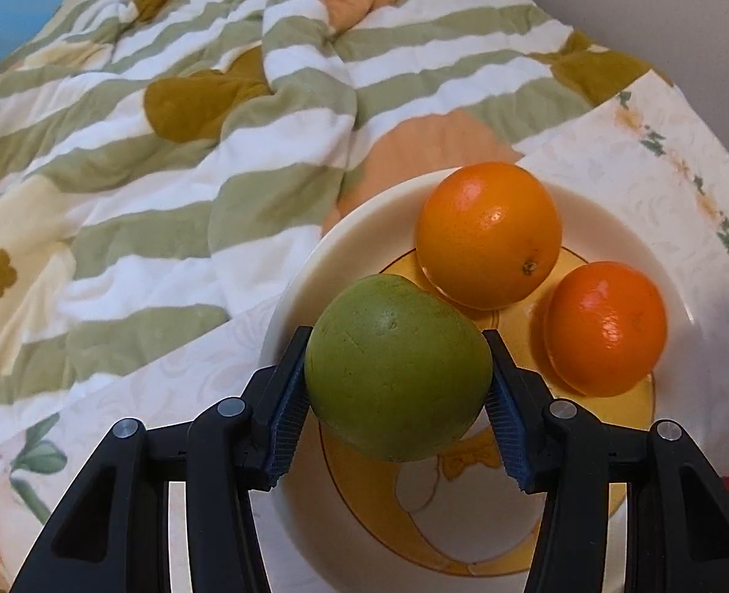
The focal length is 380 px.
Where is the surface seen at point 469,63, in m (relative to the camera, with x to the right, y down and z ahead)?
(0.152, -0.342, 0.463)

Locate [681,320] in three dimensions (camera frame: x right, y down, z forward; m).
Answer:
(0.155, 0.019, 0.137)

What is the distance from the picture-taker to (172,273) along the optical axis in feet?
1.132

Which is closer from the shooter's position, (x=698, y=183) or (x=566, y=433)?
(x=566, y=433)

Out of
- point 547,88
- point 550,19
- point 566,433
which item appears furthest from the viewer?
point 550,19

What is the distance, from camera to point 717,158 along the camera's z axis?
207mm

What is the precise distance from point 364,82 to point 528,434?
20.40 inches

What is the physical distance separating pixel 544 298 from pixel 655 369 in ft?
0.252

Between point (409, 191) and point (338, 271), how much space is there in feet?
0.140

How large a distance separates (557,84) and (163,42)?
661 mm

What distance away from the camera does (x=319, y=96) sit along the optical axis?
0.358m

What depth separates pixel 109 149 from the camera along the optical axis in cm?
37.0

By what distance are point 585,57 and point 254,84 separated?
0.480 meters

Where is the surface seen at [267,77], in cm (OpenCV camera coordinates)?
(-12.7, -26.4, 39.6)

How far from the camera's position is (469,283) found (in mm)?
127

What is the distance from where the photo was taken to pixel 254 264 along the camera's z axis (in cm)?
32.5

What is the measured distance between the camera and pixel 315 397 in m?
0.093

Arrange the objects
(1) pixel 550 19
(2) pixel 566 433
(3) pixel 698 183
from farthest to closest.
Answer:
(1) pixel 550 19 > (3) pixel 698 183 > (2) pixel 566 433

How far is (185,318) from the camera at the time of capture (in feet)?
1.055

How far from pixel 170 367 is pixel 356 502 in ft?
0.356

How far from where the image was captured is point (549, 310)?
137 millimetres

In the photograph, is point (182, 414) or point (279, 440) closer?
point (279, 440)
